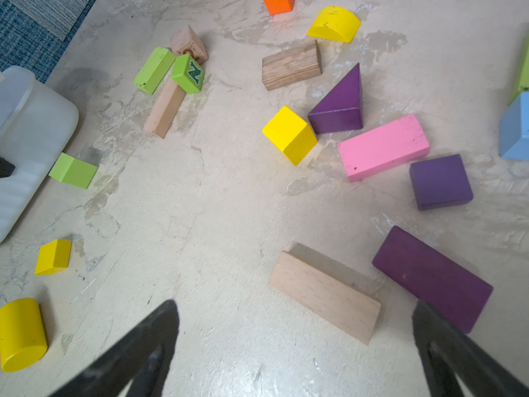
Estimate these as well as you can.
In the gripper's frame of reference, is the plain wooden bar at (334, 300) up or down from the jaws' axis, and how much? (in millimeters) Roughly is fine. 49 mm down
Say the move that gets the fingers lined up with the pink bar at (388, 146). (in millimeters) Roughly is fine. 68 mm to the right / 30 mm up
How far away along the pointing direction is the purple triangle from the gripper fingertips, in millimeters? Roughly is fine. 132 mm
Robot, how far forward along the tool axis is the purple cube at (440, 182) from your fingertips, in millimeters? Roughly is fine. 82 mm
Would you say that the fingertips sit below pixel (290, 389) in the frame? no
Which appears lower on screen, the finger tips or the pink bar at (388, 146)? the finger tips
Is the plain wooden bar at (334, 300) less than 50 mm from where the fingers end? no
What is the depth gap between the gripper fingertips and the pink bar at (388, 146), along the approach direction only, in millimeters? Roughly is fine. 110 mm
